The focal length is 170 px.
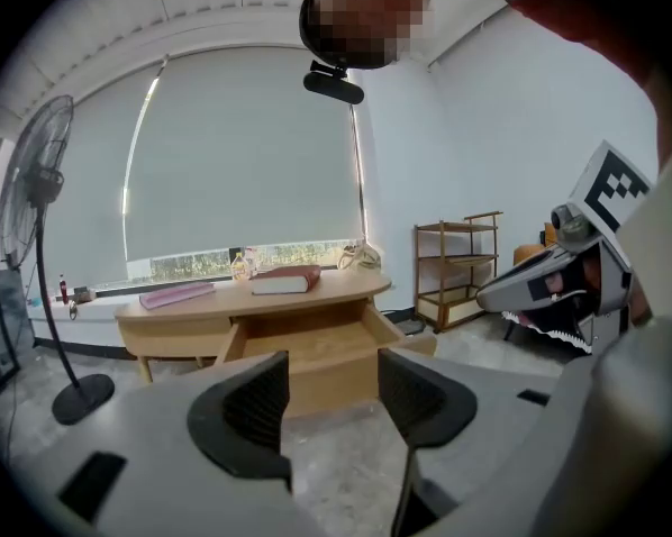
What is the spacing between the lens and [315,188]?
3.543 ft

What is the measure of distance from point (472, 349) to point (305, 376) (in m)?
0.975

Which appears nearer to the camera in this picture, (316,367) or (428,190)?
(316,367)

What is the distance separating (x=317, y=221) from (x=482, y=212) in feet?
4.701

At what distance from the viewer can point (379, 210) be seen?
1033mm

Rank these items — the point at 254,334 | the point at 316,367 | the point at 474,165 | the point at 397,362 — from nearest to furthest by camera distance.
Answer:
the point at 397,362 < the point at 316,367 < the point at 254,334 < the point at 474,165

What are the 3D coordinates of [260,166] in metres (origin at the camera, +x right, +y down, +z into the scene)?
(-0.482, -0.650, 0.930)

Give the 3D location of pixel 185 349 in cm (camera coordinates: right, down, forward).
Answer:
(-38.0, 20.8, 32.0)

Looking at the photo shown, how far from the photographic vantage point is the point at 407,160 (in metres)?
1.069

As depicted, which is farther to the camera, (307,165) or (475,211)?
(475,211)

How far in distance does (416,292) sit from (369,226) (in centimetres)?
60.8

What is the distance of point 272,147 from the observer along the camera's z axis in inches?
36.87

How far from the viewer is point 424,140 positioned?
3.657 feet

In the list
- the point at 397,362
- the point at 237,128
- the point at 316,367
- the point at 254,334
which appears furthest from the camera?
the point at 237,128

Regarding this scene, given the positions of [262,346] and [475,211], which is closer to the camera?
[262,346]

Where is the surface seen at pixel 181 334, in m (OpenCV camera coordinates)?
(-0.378, 0.162, 0.312)

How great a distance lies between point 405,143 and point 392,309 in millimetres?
1245

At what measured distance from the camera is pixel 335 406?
237 millimetres

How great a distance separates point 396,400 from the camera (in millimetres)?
71

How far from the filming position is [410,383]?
6.3 centimetres

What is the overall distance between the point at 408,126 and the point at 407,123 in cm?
3.2

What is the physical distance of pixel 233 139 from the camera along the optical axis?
2.744 feet

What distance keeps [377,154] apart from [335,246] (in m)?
0.688
